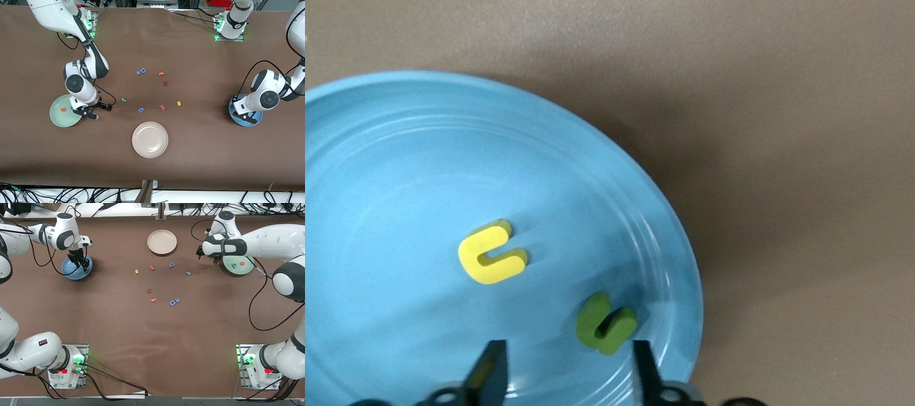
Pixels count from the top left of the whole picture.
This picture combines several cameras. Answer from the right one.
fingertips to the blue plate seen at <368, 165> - 0.111 m
